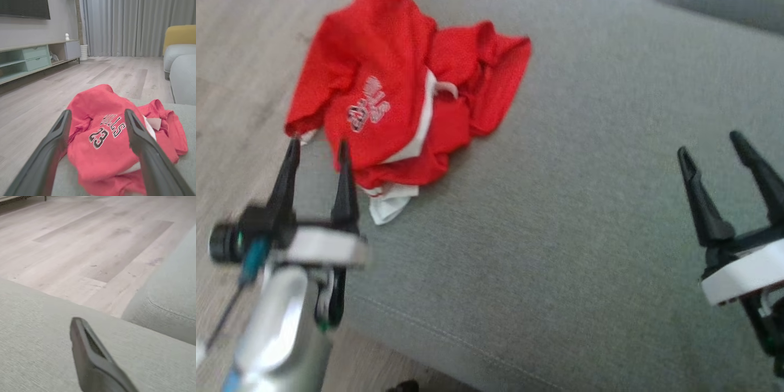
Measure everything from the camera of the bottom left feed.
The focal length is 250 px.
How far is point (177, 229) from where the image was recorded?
2.102 meters

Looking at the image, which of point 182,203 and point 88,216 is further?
point 182,203

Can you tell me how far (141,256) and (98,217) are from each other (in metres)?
0.937

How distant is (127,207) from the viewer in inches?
107.02

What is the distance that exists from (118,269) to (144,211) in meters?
1.318

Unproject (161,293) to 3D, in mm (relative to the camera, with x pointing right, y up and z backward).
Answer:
(120, 0, -554)

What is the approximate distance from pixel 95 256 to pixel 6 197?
4.729 ft

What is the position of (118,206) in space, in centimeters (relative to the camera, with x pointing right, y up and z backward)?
(19.0, 89.8, -276.2)

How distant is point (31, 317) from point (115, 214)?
224.3 centimetres

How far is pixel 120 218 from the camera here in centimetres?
234.6

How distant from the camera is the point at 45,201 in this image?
2.992 m

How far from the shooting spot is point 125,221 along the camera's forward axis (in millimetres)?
2262

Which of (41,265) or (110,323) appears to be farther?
(41,265)

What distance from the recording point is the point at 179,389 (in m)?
0.291

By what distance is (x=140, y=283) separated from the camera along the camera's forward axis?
132.1 centimetres

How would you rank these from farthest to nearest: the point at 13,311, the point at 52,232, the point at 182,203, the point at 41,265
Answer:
the point at 182,203, the point at 52,232, the point at 41,265, the point at 13,311

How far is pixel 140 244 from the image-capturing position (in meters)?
1.793

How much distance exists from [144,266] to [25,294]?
111.5cm

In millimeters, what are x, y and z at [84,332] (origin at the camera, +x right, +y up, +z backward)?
(-5, -15, -101)

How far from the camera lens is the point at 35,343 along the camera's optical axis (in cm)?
32.1

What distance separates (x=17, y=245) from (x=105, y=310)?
954 millimetres

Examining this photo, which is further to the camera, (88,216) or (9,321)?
(88,216)

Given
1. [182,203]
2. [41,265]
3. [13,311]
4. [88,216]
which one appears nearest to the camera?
[13,311]
